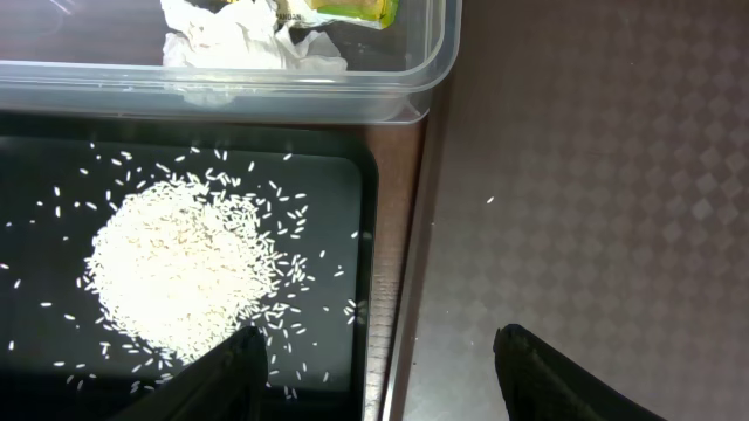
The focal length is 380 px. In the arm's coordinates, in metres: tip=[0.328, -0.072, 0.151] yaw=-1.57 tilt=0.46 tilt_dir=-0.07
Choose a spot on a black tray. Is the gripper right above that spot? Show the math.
Black tray: at (329, 171)
Where the gripper would land: (367, 262)
Offset right in the picture ≈ -0.025 m
Offset up in the picture ≈ 0.060 m
Picture right, in the arm's axes = (cos(yaw), sin(yaw)) = (cos(-1.57), sin(-1.57)) = (0.001, -1.000)
Picture up, in the arm's axes = (-sin(yaw), cos(yaw)) = (1.000, 0.001)
Move = offset right × picture right + offset up × picture up = -0.025 × (0.001, -1.000) + 0.060 × (1.000, 0.001) = (0.060, 0.025) m
Target = tip + move = (0.328, -0.072) + (0.060, 0.025) = (0.388, -0.047) m
Length of the move = √(0.060² + 0.025²) = 0.065 m
Lined up (within 0.02 m)? 0.065 ≥ 0.02, so no
